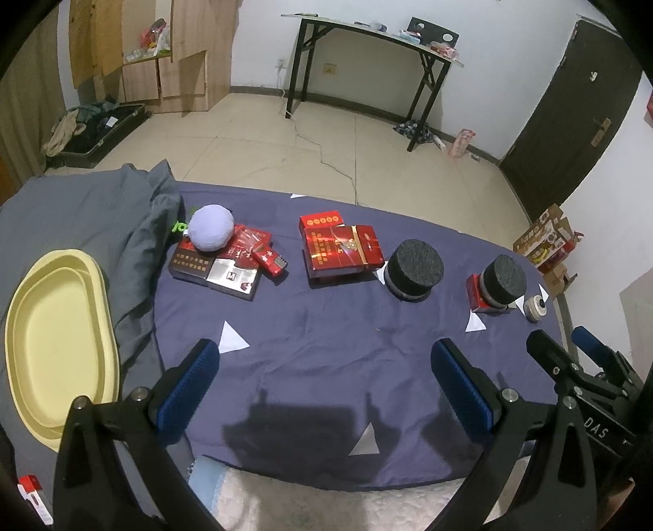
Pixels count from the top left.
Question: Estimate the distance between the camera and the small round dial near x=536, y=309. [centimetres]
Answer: ~32.7 cm

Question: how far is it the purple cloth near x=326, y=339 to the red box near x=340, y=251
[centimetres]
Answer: ~10.0 cm

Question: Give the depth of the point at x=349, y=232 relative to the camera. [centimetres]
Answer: ~29.4 cm

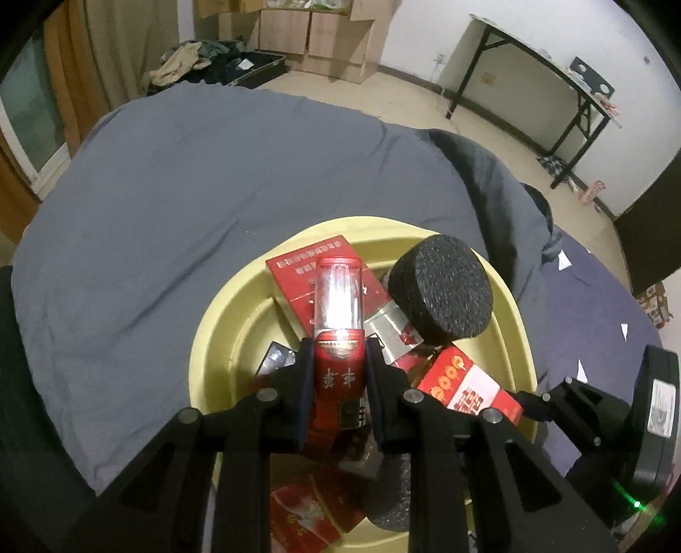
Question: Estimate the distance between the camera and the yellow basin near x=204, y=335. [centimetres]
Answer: ~13.9 cm

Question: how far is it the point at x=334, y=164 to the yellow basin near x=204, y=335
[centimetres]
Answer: ~20.2 cm

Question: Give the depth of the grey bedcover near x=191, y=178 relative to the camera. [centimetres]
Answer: ~21.9 cm

